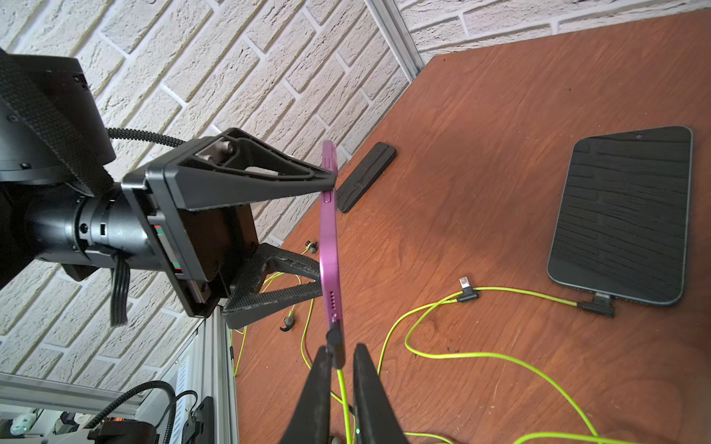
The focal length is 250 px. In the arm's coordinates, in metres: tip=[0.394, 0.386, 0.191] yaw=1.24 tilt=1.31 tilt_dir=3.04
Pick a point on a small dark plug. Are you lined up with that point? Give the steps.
Small dark plug: at (335, 340)
Going straight down, the gripper lands at: (487, 418)
Error right in the image ≈ 0.003 m
Error up in the image ≈ 0.003 m
Image right, in the arm's axes = (cos(yaw), sin(yaw)) = (cos(1.24), sin(1.24)) = (0.325, 0.946)
Image up, in the arm's axes = (-sin(yaw), cos(yaw)) = (-0.946, 0.325)
Move = error right × image right + error up × image up = 0.003 × (0.325, 0.946) + 0.003 × (-0.946, 0.325) = (-0.002, 0.004) m
Goal = tip + move = (0.394, 0.386) + (-0.002, 0.004) = (0.392, 0.390) m
Distance to move = √((-0.002)² + 0.004²) = 0.004 m
Lined up (within 0.02 m)? 0.004 < 0.02, so yes
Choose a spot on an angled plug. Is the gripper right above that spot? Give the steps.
Angled plug: at (596, 305)
Going straight down, the gripper lands at: (487, 418)
Error right in the image ≈ 0.098 m
Error up in the image ≈ 0.055 m
Image right, in the arm's axes = (cos(yaw), sin(yaw)) = (cos(1.24), sin(1.24)) = (0.325, 0.946)
Image up, in the arm's axes = (-sin(yaw), cos(yaw)) = (-0.946, 0.325)
Move = error right × image right + error up × image up = 0.098 × (0.325, 0.946) + 0.055 × (-0.946, 0.325) = (-0.020, 0.111) m
Goal = tip + move = (0.394, 0.386) + (-0.020, 0.111) = (0.374, 0.497) m
Distance to move = √((-0.020)² + 0.111²) = 0.113 m
Lined up (within 0.02 m)? 0.113 ≥ 0.02, so no
